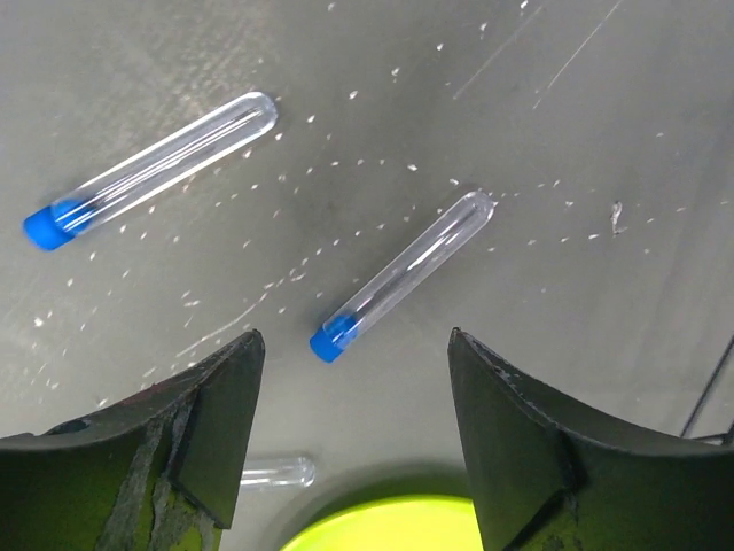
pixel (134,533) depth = 6.7 cm
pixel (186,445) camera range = 8.2 cm
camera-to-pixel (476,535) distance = 22.8 cm
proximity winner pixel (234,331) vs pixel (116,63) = Pixel (116,63)
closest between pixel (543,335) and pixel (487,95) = Pixel (487,95)
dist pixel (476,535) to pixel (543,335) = 11.5 cm
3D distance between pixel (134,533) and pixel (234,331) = 11.1 cm
